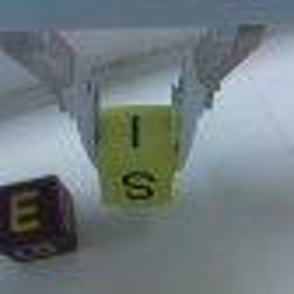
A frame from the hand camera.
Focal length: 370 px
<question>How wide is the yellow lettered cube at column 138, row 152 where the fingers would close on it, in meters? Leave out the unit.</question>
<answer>0.035</answer>
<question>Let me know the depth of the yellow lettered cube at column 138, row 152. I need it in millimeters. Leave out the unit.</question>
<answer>175</answer>
